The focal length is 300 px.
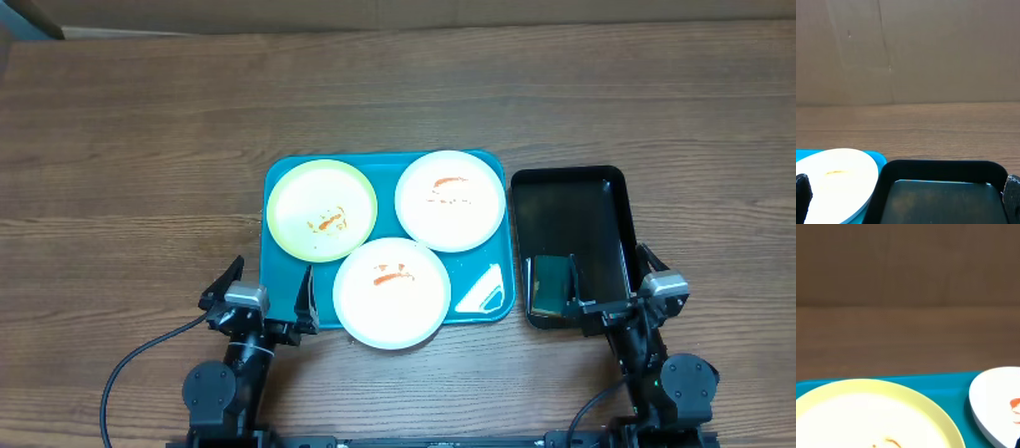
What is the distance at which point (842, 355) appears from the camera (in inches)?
17.75

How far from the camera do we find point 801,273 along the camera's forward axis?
56.3 cm

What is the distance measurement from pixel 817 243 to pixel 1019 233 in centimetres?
41.1

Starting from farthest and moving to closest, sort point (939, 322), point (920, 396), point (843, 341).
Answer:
point (939, 322) > point (843, 341) > point (920, 396)

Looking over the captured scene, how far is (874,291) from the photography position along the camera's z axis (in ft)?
2.046

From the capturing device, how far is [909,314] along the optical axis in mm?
617

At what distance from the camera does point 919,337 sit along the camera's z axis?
1.757 feet

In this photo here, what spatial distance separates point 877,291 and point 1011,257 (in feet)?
0.973

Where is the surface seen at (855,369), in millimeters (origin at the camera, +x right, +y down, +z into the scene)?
(-76, 48, 423)

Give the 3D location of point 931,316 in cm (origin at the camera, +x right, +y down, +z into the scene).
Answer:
(4.4, -3.9, 62.0)

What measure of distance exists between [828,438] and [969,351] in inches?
11.57

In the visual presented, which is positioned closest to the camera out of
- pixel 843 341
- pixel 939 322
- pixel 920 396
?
pixel 920 396

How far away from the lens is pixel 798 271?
56.0cm

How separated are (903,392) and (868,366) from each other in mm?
97

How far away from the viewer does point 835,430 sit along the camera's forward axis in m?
0.308

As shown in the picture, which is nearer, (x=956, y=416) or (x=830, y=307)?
(x=956, y=416)

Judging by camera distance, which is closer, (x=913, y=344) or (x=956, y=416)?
(x=956, y=416)

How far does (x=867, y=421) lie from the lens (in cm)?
32.7

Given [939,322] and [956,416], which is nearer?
[956,416]

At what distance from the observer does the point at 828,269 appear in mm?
574

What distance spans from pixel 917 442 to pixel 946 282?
420 millimetres

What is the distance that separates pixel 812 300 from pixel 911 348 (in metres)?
0.244

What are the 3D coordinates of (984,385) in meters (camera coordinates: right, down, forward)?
(0.096, 0.064, 0.398)
